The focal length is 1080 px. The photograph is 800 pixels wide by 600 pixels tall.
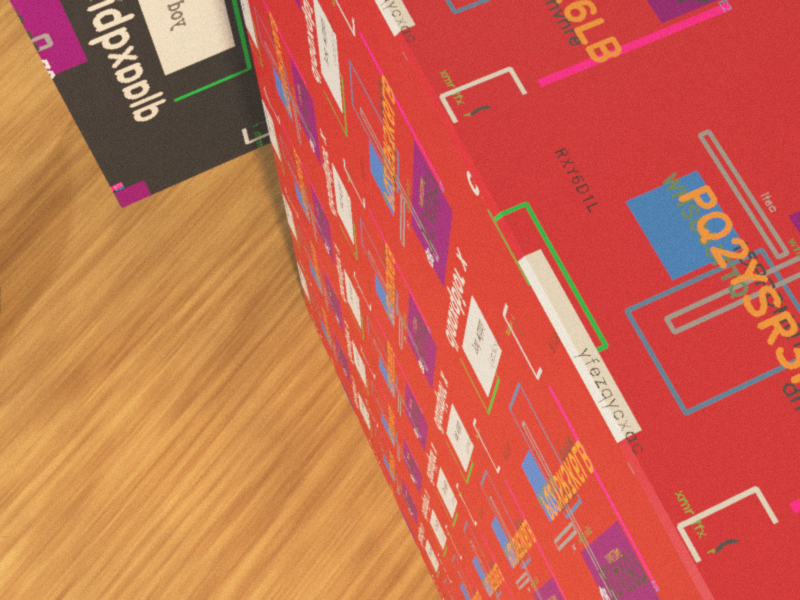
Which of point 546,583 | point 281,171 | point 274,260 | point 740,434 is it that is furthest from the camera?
point 274,260

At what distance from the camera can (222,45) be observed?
0.399 meters

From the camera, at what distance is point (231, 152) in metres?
0.468

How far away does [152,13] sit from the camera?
0.366m

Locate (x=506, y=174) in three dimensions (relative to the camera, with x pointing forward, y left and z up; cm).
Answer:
(12.6, -1.2, 1.5)

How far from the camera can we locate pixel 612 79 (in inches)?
5.15

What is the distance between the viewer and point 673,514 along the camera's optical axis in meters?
0.112

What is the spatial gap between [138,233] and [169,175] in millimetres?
28

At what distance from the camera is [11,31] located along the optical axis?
49.8 cm

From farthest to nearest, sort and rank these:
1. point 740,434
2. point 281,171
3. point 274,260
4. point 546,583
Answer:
point 274,260 > point 281,171 > point 546,583 > point 740,434

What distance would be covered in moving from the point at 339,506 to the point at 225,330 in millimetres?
87

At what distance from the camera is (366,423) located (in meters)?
0.402

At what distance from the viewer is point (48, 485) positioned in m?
0.423

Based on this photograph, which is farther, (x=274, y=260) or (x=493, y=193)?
(x=274, y=260)

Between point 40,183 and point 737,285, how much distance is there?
1.319 feet

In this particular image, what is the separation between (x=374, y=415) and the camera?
1.181 feet

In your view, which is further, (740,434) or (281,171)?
(281,171)

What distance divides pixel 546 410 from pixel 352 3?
61mm

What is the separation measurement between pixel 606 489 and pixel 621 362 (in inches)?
0.71

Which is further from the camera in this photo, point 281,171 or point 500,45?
point 281,171

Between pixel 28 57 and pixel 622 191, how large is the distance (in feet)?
1.402

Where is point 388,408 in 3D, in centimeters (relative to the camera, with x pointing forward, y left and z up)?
(31.1, 0.3, -3.1)

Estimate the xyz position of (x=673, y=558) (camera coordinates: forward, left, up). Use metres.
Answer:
(0.114, -0.029, -0.027)
